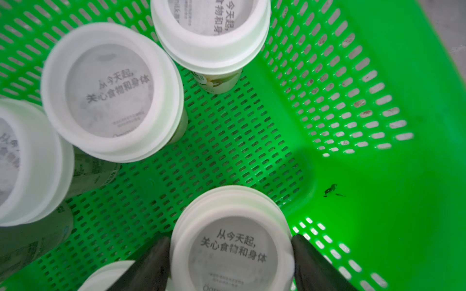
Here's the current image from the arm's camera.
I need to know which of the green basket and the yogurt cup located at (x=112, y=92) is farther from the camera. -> The green basket.
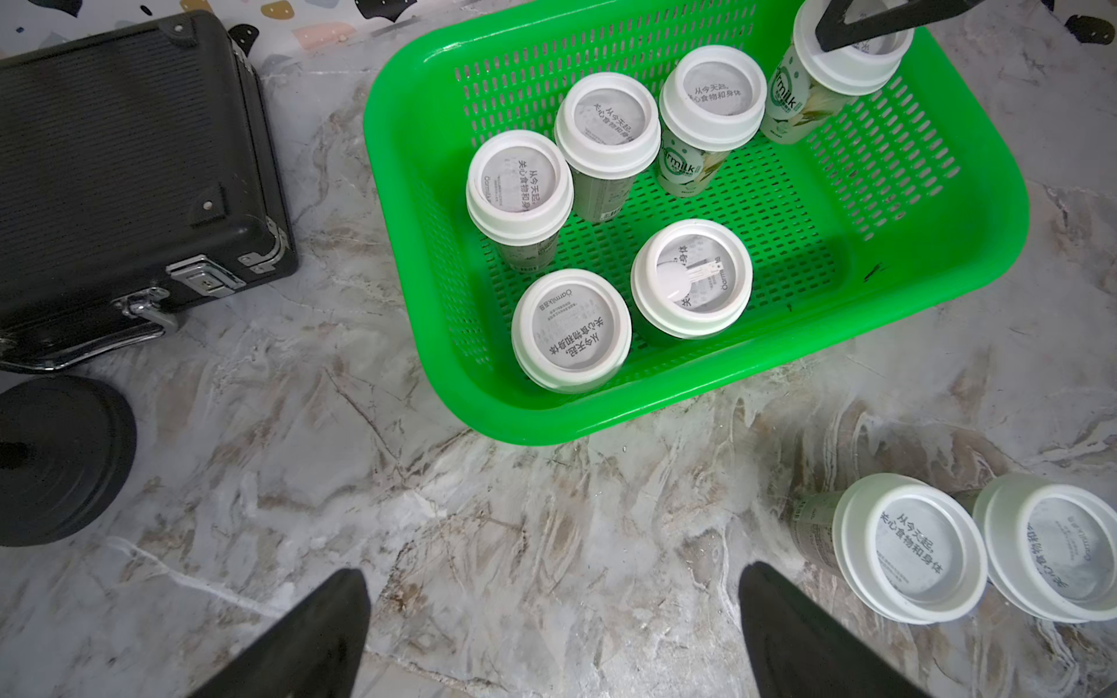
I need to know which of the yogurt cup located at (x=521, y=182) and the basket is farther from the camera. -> The basket.
